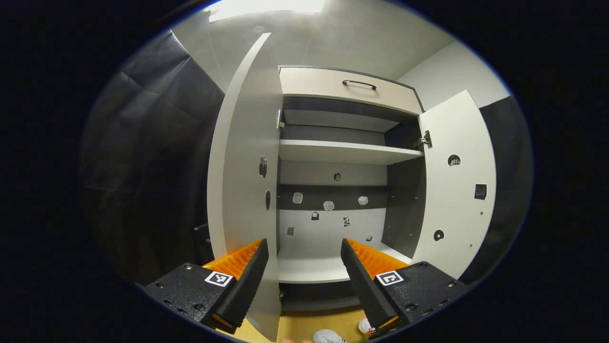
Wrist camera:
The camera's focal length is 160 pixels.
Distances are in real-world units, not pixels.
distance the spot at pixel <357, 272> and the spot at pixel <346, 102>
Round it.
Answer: 44 cm
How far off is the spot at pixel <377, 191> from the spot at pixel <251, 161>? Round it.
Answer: 56 cm
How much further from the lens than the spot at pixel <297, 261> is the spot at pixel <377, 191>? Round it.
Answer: 12 cm
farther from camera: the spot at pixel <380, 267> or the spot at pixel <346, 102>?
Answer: the spot at pixel <346, 102>
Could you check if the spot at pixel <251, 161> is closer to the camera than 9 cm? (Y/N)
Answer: N
